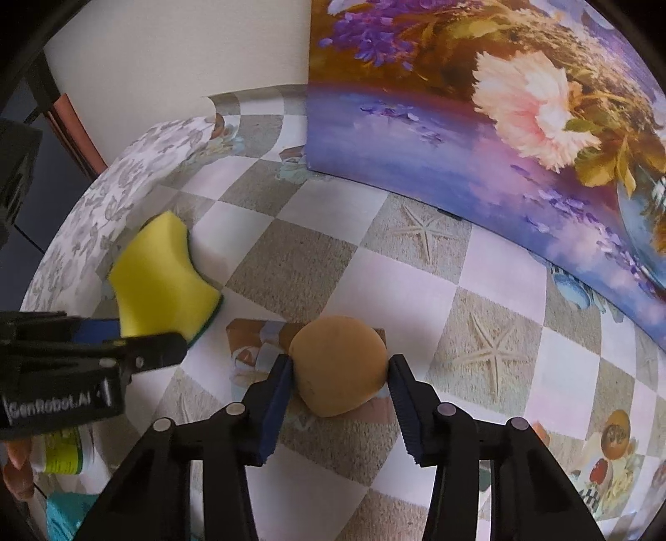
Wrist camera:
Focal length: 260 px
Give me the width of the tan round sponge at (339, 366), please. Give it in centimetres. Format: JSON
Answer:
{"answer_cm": 4.4}
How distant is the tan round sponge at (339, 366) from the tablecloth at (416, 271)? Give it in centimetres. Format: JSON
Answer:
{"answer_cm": 7.5}
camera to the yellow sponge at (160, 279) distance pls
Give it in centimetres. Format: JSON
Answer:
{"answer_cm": 12.6}
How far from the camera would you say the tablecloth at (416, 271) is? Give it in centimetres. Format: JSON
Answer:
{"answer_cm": 14.8}
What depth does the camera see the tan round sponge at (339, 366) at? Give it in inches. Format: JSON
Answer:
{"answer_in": 4.4}
